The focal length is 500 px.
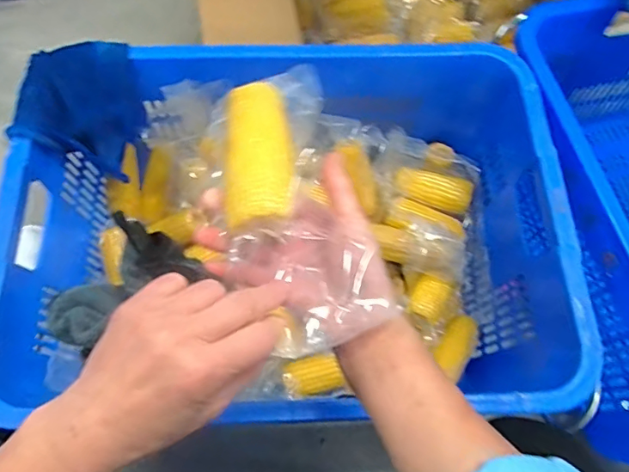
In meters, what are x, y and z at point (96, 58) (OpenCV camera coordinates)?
(-0.258, -0.211, 0.583)

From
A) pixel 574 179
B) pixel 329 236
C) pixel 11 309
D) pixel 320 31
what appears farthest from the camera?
pixel 320 31

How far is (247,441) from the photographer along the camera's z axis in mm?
729

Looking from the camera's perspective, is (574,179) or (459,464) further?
(574,179)

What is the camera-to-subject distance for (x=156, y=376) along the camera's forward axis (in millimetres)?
259

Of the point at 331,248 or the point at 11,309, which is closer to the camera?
the point at 331,248

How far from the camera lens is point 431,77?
2.222 feet

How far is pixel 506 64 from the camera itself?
0.585 metres

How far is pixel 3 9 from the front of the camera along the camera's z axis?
0.992 metres

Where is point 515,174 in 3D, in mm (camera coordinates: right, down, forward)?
(247, -75, 614)

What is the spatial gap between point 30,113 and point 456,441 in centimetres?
55.3

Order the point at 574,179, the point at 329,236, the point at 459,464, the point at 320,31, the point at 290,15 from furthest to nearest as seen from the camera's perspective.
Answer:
1. the point at 320,31
2. the point at 290,15
3. the point at 574,179
4. the point at 329,236
5. the point at 459,464

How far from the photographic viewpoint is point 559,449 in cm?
37.5

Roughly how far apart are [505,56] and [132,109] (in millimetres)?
469

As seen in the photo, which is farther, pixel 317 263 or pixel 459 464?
pixel 317 263

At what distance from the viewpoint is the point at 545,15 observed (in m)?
0.610

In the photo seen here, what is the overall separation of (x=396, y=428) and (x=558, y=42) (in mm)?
578

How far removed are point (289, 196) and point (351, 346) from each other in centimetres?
11.0

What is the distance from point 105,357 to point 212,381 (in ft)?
0.218

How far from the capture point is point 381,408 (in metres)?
0.319

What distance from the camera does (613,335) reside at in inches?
23.75

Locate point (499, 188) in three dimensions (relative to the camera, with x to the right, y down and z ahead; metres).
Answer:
(0.243, -0.062, 0.653)

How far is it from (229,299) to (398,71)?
51.6 centimetres
